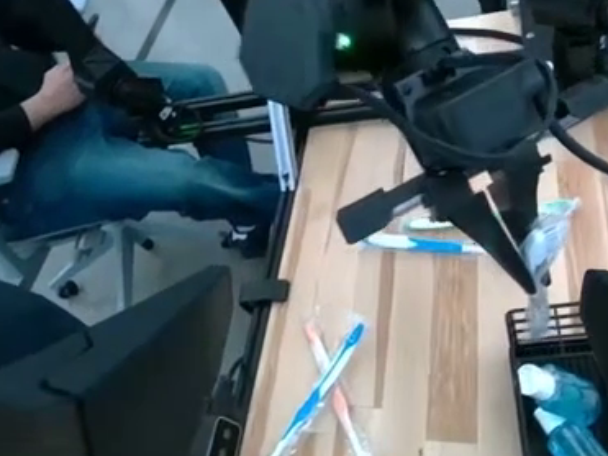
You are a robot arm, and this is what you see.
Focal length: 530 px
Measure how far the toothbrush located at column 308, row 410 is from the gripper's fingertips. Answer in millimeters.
448
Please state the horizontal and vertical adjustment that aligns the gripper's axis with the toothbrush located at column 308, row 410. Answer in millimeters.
58 to the left, then 315 down
